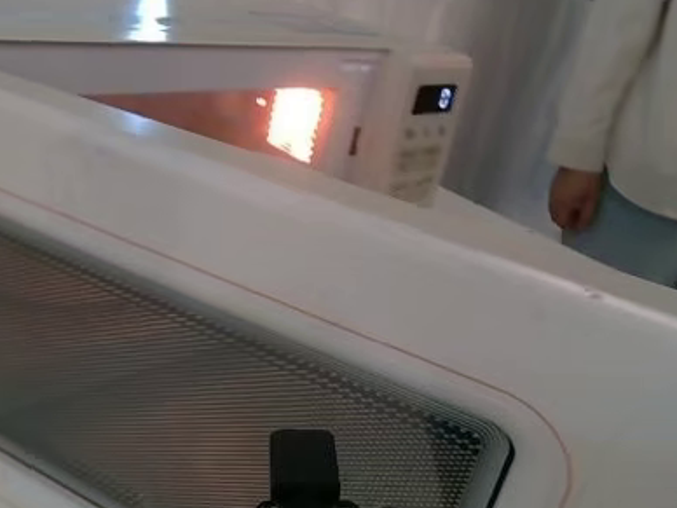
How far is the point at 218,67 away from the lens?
403mm

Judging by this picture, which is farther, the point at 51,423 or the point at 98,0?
the point at 98,0

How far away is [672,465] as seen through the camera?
224 millimetres

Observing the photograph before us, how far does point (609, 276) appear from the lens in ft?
0.740

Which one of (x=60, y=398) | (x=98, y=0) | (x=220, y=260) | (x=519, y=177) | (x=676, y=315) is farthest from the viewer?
(x=519, y=177)

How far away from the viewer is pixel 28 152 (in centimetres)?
24.6

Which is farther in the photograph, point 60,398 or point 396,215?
point 60,398

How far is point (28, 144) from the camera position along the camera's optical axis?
245 millimetres

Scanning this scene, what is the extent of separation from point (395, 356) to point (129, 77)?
0.221m

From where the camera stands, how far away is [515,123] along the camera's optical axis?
1.386 meters

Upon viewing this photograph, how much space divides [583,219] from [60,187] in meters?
0.983

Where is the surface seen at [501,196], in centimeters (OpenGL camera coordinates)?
(33.5, 12.2, -147.8)

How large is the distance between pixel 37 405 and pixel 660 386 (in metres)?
0.251

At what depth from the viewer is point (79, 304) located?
0.278m

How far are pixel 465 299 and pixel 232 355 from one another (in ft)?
0.299

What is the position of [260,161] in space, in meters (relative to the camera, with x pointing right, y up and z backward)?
(-0.027, 0.032, -0.238)

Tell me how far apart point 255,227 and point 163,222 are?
0.116 ft

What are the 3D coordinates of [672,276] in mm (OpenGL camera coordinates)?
(500, -32, -1105)

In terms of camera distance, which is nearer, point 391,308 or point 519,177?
point 391,308

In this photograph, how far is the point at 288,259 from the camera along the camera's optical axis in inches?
9.02

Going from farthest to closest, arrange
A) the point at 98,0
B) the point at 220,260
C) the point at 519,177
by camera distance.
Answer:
the point at 519,177
the point at 98,0
the point at 220,260

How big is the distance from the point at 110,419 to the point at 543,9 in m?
1.209

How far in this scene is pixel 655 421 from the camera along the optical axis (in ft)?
0.724
